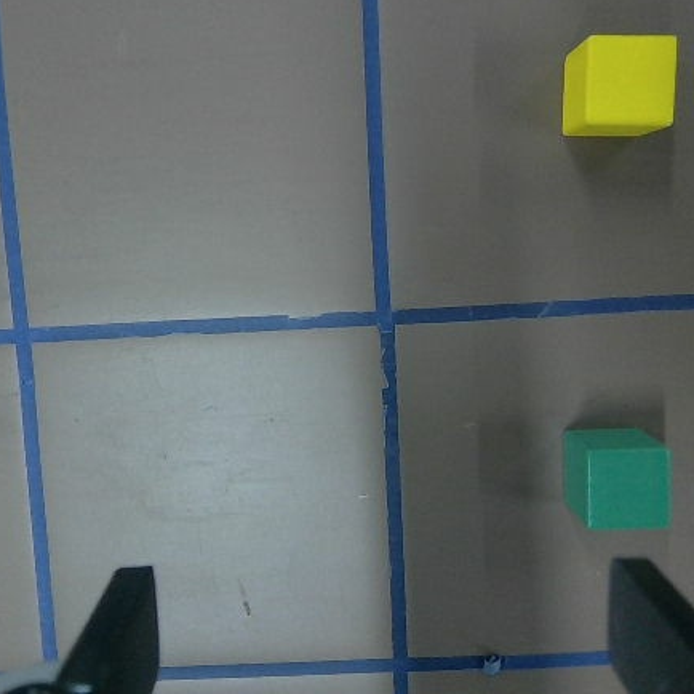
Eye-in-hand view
11 cm of clearance, enough for the green block at (614, 469)?
Yep.
Next, the distance between the yellow cube at (619, 77) and the green block at (614, 469). (Unit: centimetres) No need to be exact. Just the number.
23
So how far away from us is the yellow cube at (619, 77) in this picture? (Unit: centimetres) No need to be exact. Just the number.
42
What distance separates the green block at (614, 469) from the camera? (Unit: centimetres) No need to be exact. Just the number.
44
